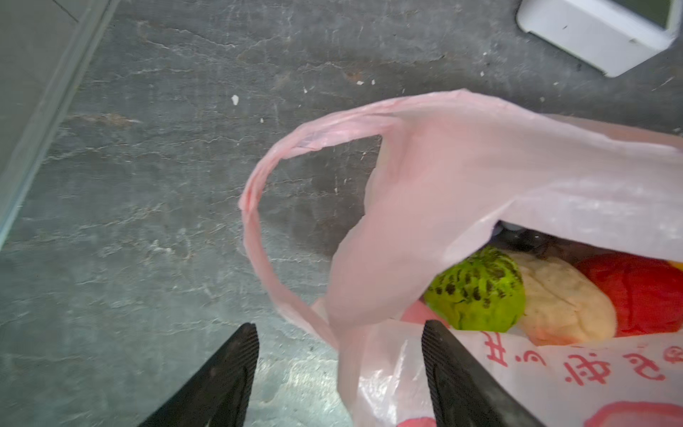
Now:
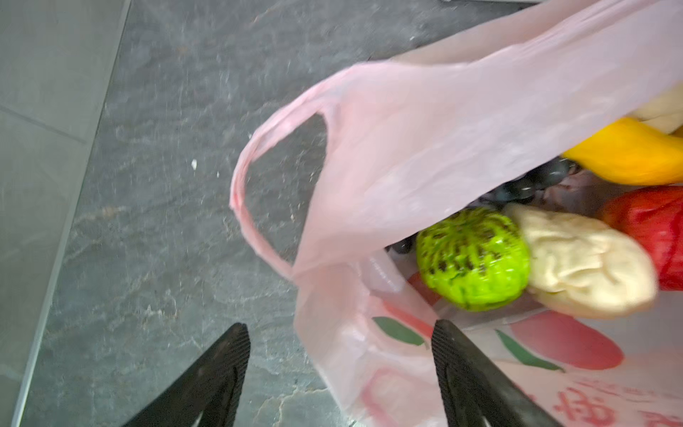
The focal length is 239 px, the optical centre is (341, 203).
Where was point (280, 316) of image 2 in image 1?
[307, 284]
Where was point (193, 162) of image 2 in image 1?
[234, 97]
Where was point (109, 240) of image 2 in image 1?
[111, 152]
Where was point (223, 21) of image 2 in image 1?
out of view
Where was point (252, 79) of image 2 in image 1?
[318, 29]
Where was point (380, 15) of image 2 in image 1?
[461, 18]
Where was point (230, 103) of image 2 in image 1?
[288, 46]
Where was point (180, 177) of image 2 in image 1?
[216, 109]
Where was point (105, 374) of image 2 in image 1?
[88, 303]
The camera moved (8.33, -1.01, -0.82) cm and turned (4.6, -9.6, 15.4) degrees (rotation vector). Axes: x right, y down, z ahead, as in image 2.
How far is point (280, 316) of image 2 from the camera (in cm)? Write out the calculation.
Same point in image 1: (307, 284)
Lens distortion: small, but non-square pixels can throw off triangulation
Depth by eye ≈ 22.3 cm
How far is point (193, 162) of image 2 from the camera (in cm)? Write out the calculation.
Same point in image 1: (234, 97)
Lens distortion: small, but non-square pixels can throw off triangulation
Depth by eye ≈ 27.4 cm
